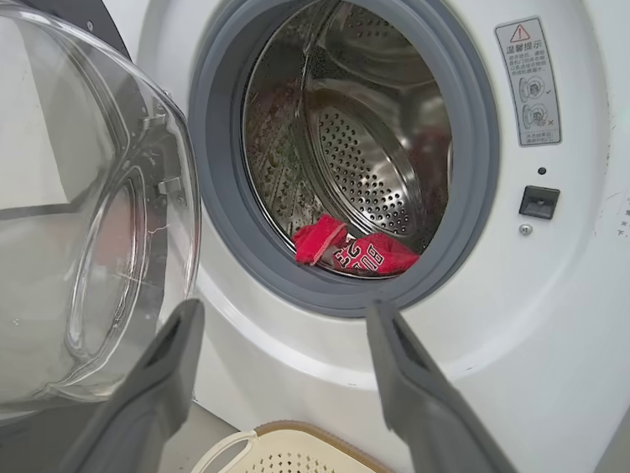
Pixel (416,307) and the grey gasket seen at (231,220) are 10 in apart.
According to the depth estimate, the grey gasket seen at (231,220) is 20 in from the camera.
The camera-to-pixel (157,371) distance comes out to 3 in.
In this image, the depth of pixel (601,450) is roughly 13 in.
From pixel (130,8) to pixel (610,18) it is 17 in.
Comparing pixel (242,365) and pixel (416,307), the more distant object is pixel (242,365).
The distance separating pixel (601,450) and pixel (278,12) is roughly 19 in.
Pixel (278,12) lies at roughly 16 in from the camera.
